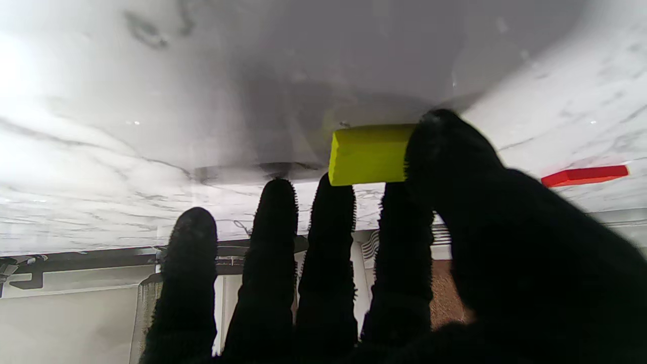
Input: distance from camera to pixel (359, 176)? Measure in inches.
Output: Close to 4.2 inches.
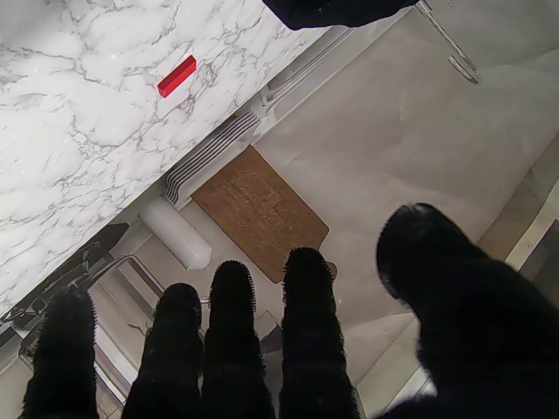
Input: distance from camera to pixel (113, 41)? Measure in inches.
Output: Close to 8.1 inches.
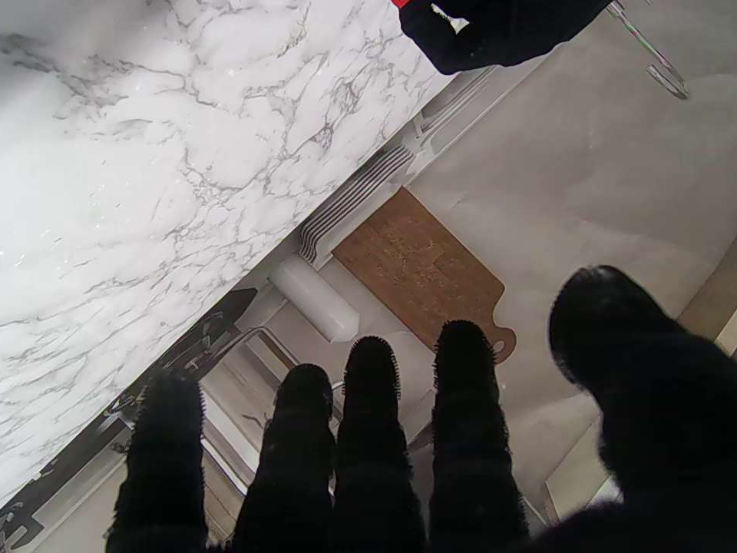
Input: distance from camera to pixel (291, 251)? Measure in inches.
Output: Close to 26.3 inches.
